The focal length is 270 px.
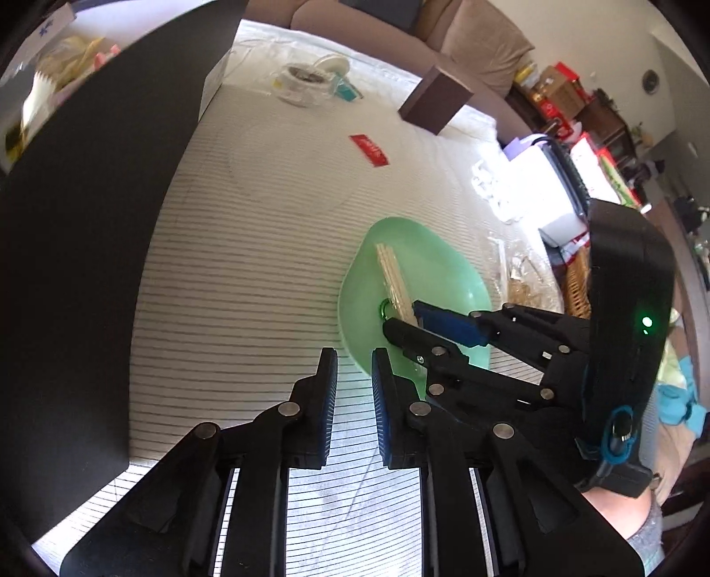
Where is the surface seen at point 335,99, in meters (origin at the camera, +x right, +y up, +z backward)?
(-0.020, 0.228, -0.277)

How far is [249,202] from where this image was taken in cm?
17.4

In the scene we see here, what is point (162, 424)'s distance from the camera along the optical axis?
10.2 cm

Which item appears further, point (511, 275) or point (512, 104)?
point (512, 104)

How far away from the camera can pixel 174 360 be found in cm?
11.8

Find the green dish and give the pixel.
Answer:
(452, 275)

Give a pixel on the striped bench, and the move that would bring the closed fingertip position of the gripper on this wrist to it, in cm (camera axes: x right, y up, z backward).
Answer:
(249, 275), offset (-6.1, 4.1, -2.5)

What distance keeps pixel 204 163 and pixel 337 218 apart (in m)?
0.112

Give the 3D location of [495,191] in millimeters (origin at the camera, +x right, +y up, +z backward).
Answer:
(230, 153, -378)

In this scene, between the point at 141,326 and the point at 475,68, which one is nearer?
the point at 141,326

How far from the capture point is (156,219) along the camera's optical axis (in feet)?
0.450

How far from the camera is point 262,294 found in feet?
0.510

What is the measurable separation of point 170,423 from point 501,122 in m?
1.408

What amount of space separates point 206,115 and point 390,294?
21.9 cm

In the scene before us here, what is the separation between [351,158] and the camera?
240mm

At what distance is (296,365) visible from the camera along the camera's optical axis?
0.149 meters

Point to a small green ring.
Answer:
[383, 307]

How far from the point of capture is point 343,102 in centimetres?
28.2

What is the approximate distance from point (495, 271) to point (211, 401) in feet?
0.985

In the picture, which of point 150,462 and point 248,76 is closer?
point 150,462
